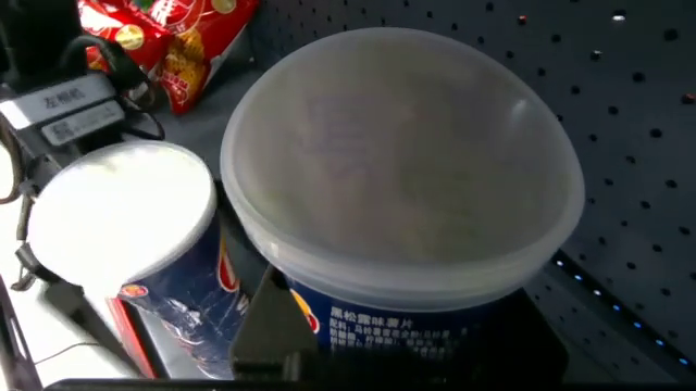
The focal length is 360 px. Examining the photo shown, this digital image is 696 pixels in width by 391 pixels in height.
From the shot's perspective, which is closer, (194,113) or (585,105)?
(585,105)

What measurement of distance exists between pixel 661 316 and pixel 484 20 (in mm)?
243

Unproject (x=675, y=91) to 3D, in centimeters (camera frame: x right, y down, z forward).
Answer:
(17.0, -5.4, 18.3)

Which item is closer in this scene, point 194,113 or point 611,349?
point 611,349

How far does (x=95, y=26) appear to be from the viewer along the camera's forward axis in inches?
16.10

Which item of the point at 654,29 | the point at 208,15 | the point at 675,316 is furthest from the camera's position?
the point at 208,15

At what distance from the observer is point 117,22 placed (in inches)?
16.00

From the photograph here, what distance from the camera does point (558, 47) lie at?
21.7cm

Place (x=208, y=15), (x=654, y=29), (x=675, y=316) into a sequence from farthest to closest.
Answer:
(x=208, y=15), (x=675, y=316), (x=654, y=29)

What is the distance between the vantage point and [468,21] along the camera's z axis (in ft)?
0.837

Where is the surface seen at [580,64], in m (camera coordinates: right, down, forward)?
(0.140, -0.079, 0.212)

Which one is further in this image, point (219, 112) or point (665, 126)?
point (219, 112)

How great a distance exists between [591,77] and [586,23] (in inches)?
1.23

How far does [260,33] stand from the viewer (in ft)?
1.626

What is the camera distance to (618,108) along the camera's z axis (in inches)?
8.18

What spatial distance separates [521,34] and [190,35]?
388 millimetres

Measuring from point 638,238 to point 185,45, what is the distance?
19.80 inches

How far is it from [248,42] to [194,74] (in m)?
0.109

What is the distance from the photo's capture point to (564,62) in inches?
8.58

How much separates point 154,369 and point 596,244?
36.7 centimetres

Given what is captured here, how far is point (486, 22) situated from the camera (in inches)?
9.65

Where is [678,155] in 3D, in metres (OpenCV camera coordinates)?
(0.184, -0.022, 0.197)

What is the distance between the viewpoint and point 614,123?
0.700 ft
